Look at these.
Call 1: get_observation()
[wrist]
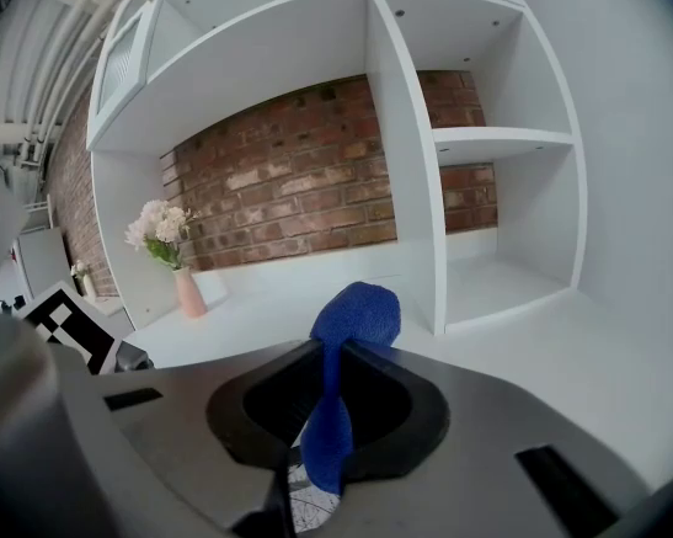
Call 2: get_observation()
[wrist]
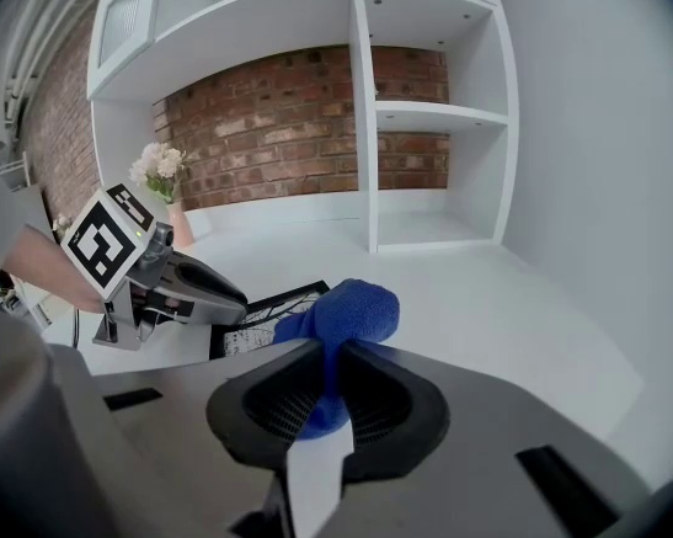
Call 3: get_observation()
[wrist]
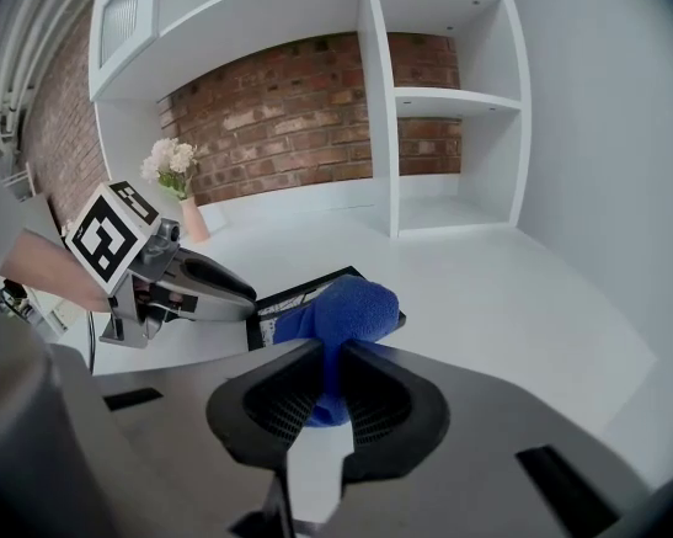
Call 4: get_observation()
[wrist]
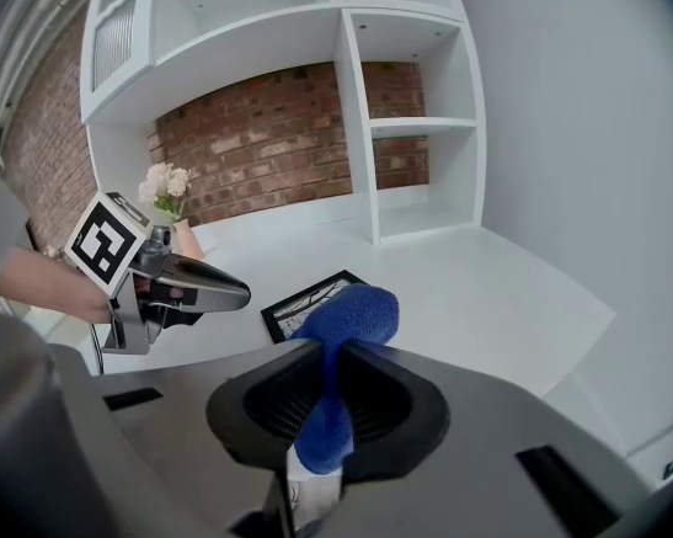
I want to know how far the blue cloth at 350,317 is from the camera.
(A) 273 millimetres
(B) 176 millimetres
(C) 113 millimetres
C
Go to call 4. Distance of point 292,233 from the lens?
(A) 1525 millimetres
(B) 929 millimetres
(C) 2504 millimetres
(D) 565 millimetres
D
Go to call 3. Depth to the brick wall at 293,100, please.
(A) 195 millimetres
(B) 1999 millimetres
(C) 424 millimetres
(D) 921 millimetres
C
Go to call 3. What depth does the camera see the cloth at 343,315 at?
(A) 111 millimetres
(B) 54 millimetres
A
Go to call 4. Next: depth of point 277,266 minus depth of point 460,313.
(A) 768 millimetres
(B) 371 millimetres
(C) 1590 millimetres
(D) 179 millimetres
D
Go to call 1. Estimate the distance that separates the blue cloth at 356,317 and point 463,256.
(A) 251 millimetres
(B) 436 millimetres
B
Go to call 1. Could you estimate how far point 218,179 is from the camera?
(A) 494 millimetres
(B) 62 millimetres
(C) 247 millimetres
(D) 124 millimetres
A
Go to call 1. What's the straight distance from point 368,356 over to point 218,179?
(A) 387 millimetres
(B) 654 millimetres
B
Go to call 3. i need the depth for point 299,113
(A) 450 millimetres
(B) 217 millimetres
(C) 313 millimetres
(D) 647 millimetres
A
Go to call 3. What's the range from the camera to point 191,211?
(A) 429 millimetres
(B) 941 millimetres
A
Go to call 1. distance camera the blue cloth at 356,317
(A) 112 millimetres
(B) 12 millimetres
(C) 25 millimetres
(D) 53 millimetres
A
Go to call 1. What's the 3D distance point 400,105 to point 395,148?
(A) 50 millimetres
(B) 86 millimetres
B
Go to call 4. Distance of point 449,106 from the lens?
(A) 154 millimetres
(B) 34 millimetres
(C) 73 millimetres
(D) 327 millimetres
D
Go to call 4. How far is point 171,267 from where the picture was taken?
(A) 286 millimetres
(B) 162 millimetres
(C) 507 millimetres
B
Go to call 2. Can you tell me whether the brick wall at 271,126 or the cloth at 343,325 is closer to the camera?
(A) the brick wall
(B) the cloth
B
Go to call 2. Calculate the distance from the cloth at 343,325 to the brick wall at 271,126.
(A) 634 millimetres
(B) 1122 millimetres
A
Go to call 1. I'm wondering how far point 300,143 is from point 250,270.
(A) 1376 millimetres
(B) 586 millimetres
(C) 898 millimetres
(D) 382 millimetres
D
